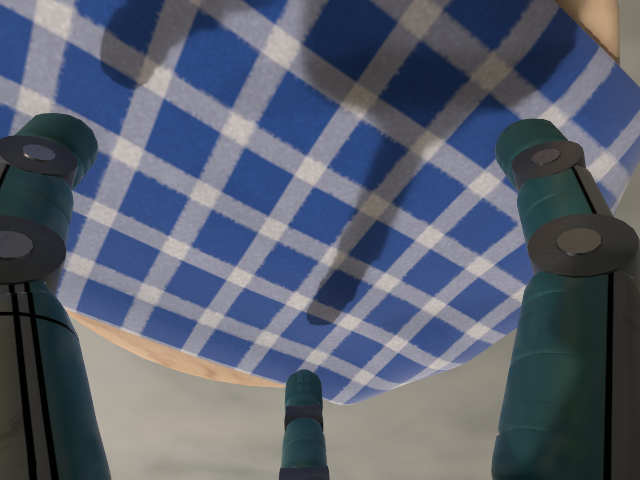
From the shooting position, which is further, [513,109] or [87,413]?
[513,109]

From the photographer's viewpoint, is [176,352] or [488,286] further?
[176,352]

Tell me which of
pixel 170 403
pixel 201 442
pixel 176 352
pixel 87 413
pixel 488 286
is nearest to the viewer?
pixel 87 413

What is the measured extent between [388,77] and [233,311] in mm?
139

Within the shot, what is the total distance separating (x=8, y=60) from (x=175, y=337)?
0.142 m

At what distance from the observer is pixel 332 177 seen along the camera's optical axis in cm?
15.4

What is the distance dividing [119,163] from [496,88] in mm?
153

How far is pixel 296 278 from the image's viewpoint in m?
0.184

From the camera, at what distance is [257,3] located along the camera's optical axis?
0.118m

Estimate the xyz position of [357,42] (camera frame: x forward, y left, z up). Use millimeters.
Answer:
(126, -13, 70)

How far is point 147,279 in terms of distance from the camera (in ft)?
0.590

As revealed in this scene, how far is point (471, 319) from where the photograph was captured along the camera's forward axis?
20.3cm

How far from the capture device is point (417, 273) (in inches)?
7.29

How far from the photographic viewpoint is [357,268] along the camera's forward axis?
0.182 m

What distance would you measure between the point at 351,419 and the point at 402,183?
108.4cm

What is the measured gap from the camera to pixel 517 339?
64 millimetres

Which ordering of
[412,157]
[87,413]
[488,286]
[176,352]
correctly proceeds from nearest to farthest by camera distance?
[87,413] → [412,157] → [488,286] → [176,352]

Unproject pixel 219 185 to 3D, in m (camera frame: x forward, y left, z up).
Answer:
(0.154, 0.044, 0.024)

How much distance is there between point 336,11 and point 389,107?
3.8cm

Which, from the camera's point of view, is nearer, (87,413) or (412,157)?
(87,413)

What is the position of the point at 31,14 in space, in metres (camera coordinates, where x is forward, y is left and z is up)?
(0.117, 0.095, 0.074)

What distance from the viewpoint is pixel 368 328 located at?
0.677 feet

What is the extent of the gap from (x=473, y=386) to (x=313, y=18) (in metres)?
1.107
